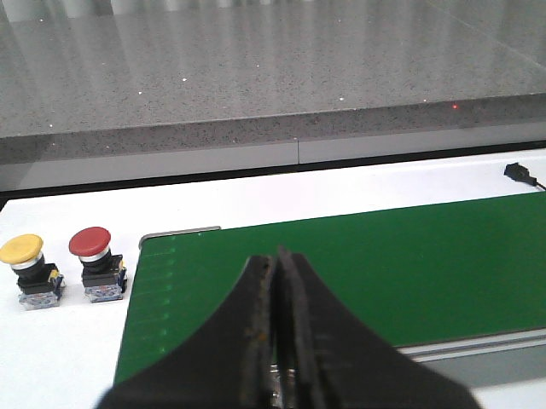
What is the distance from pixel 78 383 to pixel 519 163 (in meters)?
0.603

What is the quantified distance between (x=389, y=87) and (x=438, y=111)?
78 mm

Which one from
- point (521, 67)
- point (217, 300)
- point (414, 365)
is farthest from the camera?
point (521, 67)

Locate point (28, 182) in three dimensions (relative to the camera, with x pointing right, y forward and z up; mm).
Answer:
(-345, 594, 4)

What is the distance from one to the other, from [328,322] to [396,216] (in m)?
0.357

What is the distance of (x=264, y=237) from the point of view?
404 millimetres

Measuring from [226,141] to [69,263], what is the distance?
244 mm

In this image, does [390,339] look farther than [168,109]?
No

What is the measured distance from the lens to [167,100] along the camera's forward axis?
61.0cm

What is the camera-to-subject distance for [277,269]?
116 millimetres

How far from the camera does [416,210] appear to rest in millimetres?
421

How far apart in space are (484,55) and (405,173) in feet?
0.868

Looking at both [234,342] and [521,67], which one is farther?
[521,67]

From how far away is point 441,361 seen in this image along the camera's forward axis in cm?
31.6

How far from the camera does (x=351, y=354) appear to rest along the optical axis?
6.6 cm

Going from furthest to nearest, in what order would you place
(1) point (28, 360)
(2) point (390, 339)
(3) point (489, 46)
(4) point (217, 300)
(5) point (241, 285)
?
(3) point (489, 46), (1) point (28, 360), (4) point (217, 300), (2) point (390, 339), (5) point (241, 285)

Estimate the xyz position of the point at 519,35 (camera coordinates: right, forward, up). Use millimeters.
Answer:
(442, 760, 271)

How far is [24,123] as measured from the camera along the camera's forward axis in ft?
1.882

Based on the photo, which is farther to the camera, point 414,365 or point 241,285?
point 241,285

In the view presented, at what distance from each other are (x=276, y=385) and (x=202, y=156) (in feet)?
1.706

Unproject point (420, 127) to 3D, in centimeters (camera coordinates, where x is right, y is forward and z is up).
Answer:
(20.6, 59.2, 8.2)

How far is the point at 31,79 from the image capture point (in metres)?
0.706

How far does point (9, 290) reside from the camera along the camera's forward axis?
458mm
